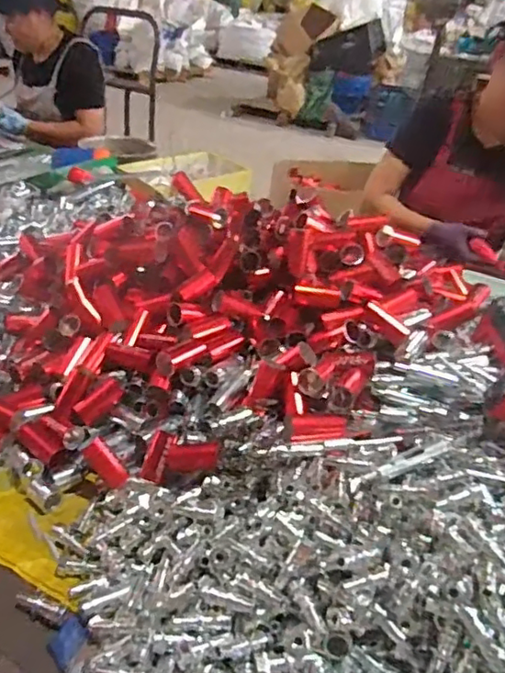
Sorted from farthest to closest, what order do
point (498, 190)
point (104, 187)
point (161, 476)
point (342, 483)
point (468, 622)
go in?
1. point (498, 190)
2. point (104, 187)
3. point (161, 476)
4. point (342, 483)
5. point (468, 622)

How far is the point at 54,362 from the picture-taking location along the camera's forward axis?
2.489 feet

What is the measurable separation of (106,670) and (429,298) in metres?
0.62

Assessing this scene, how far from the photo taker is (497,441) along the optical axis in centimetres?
64.4

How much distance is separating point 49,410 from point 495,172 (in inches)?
51.72

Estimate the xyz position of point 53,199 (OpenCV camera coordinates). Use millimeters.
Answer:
(-448, -300, 1297)

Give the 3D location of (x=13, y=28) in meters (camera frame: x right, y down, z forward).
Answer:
(-0.861, -1.088, 2.106)

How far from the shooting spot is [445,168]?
1604 mm

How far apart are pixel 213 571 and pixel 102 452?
0.626 ft

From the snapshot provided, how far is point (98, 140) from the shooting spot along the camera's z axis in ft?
5.71

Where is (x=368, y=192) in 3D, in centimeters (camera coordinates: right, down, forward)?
(30.5, -38.4, 167.7)

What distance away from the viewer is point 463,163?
1598 millimetres

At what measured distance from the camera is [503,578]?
50.9cm

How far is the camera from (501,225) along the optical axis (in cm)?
161.1

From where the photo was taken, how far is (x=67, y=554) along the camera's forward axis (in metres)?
0.59

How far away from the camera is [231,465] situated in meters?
0.64

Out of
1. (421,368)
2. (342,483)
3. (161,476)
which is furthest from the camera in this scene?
(421,368)

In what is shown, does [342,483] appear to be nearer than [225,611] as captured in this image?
No

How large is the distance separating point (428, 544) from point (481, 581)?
0.162 ft

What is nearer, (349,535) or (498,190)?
(349,535)

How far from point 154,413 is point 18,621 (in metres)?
0.28

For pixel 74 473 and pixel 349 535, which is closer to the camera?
pixel 349 535

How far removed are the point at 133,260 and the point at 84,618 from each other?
47.0 centimetres
